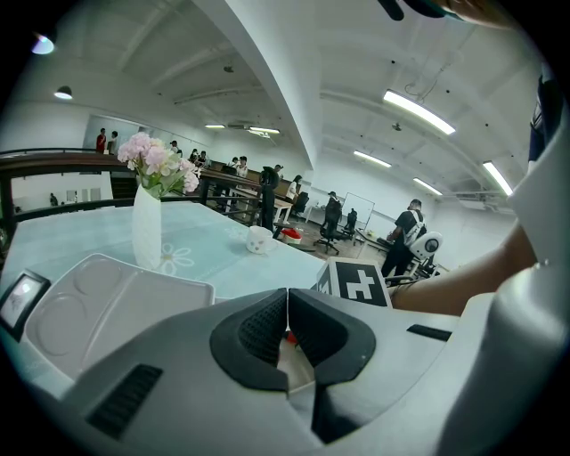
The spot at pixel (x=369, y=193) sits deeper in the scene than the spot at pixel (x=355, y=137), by 1176 mm.
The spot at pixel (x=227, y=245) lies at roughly 524 mm from the camera.
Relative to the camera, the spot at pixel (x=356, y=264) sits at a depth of 146 mm.
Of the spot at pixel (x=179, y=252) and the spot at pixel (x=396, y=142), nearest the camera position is the spot at pixel (x=179, y=252).
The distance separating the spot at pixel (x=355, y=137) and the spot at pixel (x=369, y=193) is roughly 2289 mm.
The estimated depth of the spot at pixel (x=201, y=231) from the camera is 546 mm.
